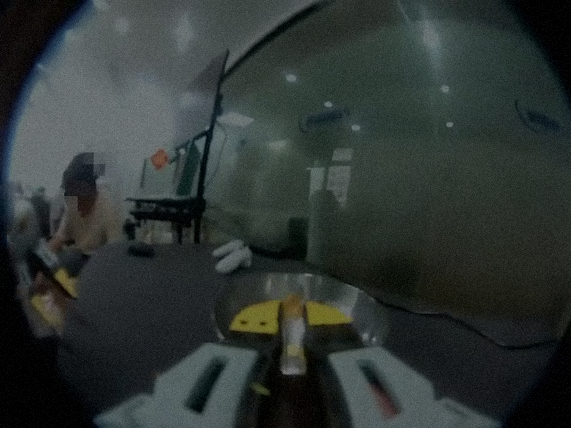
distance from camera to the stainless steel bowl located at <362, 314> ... 8.4 inches
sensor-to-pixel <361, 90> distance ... 19.7 inches
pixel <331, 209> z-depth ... 24.0 inches
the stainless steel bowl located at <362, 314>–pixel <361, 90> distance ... 25.1 inches
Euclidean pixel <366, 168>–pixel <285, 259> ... 15.7 inches
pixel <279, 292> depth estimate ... 10.3 inches
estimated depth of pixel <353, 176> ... 21.5 inches
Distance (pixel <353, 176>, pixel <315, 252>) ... 11.8 inches
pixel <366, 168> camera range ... 20.2 inches
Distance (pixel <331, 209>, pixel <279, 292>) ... 15.7 inches
